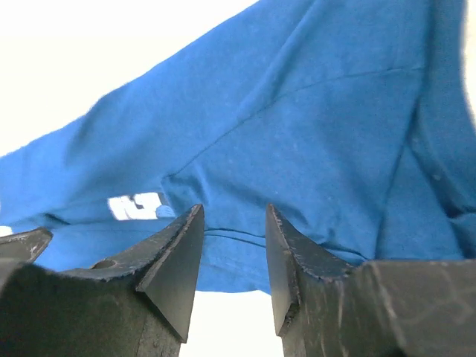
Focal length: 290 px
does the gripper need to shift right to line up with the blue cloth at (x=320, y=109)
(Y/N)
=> Y
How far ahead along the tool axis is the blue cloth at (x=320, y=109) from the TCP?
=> Something like 92 millimeters.
